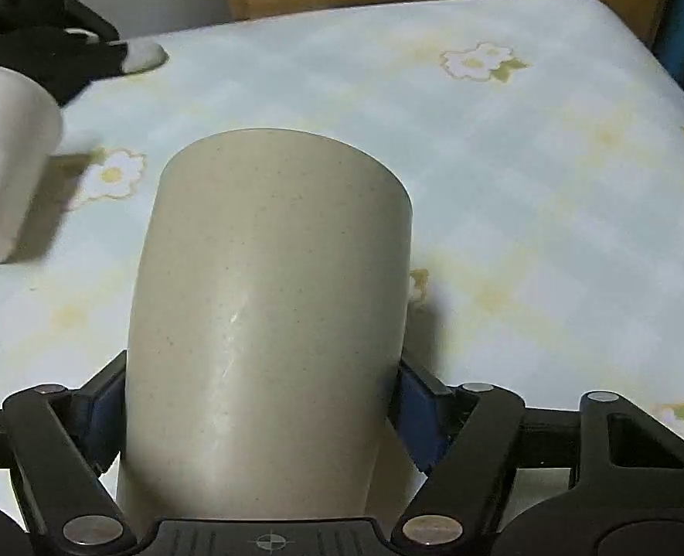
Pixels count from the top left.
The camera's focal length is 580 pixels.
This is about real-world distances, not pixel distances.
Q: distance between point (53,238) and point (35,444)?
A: The distance is about 16.3 centimetres.
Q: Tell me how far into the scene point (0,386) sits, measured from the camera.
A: 17.6 centimetres.
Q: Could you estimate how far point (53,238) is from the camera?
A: Roughly 21.4 centimetres from the viewpoint.
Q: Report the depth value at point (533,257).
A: Looks like 20.4 centimetres.
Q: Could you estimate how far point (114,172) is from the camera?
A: 23.4 centimetres from the camera.
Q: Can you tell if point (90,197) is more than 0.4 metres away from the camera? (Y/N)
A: N
